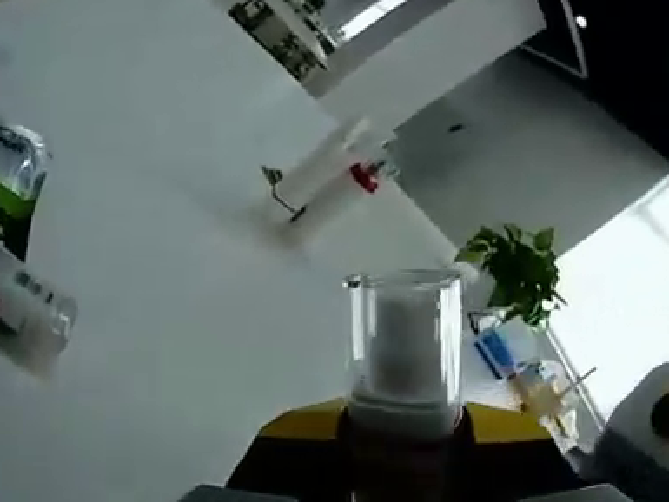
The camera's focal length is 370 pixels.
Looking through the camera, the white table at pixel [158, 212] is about 30.2 cm away.
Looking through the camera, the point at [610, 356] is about 188.5 cm away.
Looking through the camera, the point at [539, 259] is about 107.8 cm away.
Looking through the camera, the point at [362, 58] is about 259.7 cm away.
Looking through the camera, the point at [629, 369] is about 176.1 cm away.
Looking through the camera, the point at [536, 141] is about 282.7 cm away.
